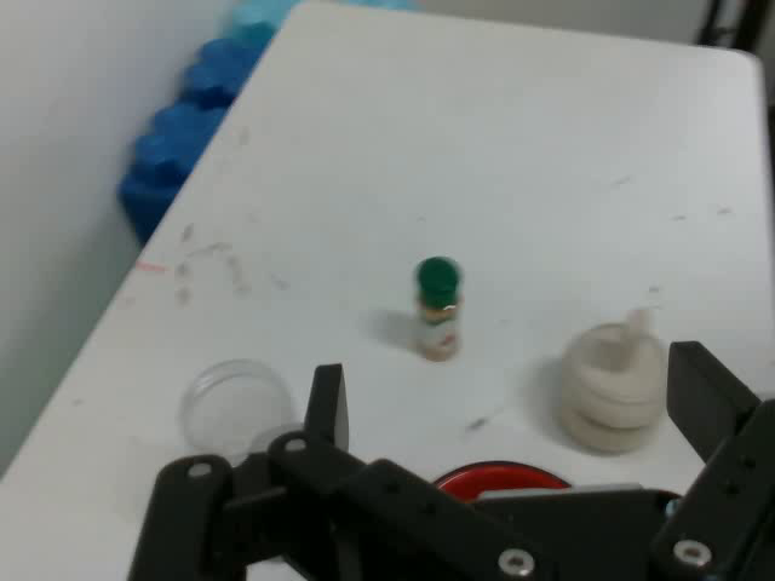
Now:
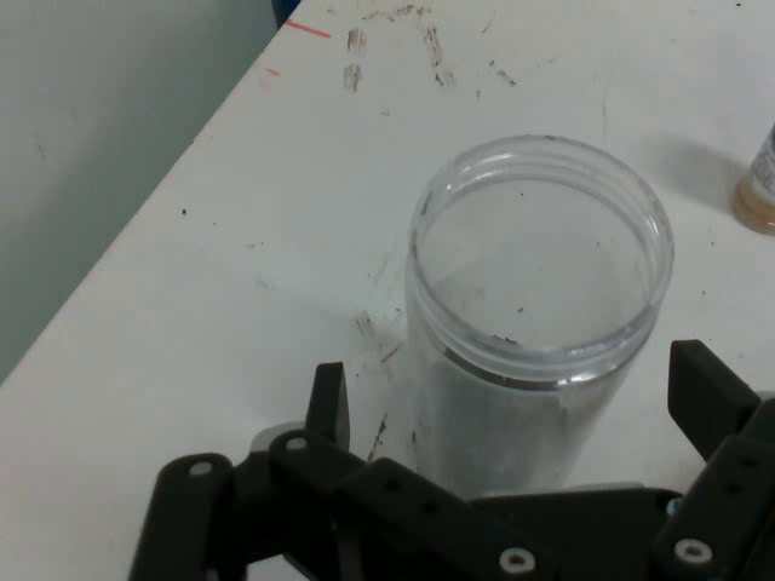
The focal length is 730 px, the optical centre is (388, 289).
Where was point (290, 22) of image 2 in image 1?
[139, 263]
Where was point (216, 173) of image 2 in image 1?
[96, 372]
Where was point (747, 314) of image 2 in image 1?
[422, 410]
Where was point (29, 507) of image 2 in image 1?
out of view
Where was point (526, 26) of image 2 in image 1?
[291, 248]
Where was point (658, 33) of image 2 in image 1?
[371, 244]
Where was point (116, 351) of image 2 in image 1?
[41, 497]
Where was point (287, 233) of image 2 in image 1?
[146, 404]
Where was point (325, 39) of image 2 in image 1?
[163, 272]
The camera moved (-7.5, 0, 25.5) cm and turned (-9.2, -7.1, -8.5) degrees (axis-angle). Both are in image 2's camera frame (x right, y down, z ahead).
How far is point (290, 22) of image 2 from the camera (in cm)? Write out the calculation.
Match in image 1: (139, 263)
Lens distortion: small
Corrected for the turn = (139, 263) rotated by (9.2, 7.1, 8.5) degrees = (247, 117)
Disparity in y = 117 - 22 = 95 px
Pixels from centre = 117 - 289 = -172 px
Depth = (focal length × move down - pixels from centre × move ahead) / disparity = (730 × 0 - (-172) × 25.5) / 95 = (0 - (-4386)) / 95 = 4386 / 95 = 46.2 cm
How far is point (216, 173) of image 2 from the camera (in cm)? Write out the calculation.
Match in image 1: (96, 372)
Lens distortion: small
Corrected for the turn = (96, 372) rotated by (9.2, 7.1, 8.5) degrees = (196, 218)
Disparity in y = 218 - 173 = 45 px
Pixels from centre = 218 - 289 = -71 px
Depth = (focal length × move down - pixels from centre × move ahead) / disparity = (730 × 0 - (-71) × 25.5) / 45 = (0 - (-1810.5)) / 45 = 1810.5 / 45 = 40.2 cm
